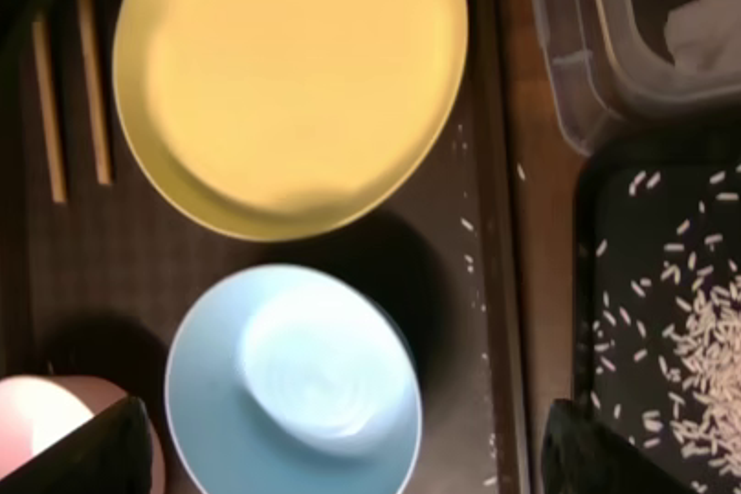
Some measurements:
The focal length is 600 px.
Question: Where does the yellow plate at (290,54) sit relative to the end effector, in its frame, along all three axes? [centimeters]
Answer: 2.6 cm to the left; 2.9 cm up; 23.4 cm forward.

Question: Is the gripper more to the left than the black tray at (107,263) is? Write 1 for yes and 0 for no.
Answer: 0

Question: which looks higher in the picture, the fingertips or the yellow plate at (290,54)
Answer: The yellow plate at (290,54).

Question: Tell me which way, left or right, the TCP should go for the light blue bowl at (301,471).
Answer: Left.

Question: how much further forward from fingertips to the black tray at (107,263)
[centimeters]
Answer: 23.0 cm.

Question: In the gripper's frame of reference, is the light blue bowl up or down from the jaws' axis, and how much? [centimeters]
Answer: 15.4 cm down.

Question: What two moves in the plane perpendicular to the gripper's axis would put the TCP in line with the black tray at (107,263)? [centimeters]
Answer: 13.5 cm to the left; 8.7 cm down.

